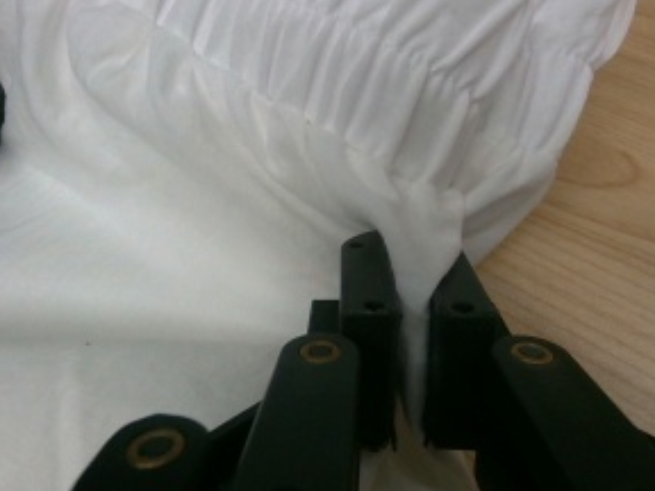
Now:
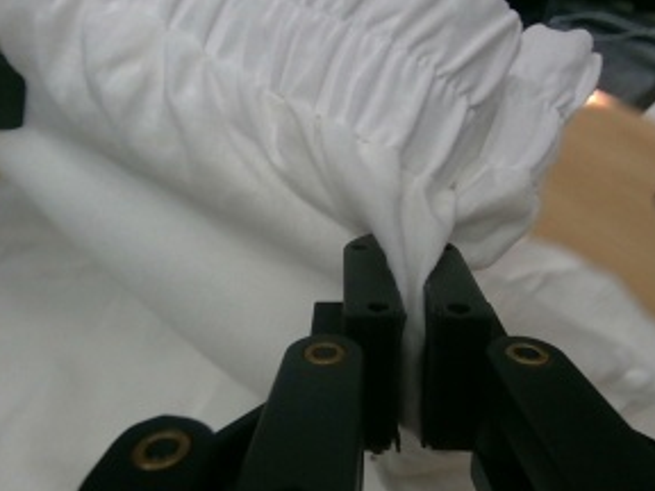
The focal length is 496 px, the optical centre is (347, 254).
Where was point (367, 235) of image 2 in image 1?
moved
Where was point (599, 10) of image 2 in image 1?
out of view
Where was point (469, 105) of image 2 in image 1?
moved
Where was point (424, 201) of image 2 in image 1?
moved
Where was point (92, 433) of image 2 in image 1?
out of view
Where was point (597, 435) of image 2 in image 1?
on the gripper
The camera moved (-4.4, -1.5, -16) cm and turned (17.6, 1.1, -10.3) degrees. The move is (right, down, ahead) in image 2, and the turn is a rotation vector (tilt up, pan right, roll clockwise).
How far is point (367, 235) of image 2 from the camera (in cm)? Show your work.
Match in image 1: it moved, so can't triangulate
Depth by eye ≈ 10.5 cm
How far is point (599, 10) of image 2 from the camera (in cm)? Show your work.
Match in image 1: out of view, so can't triangulate
Depth by eye ≈ 189.6 cm
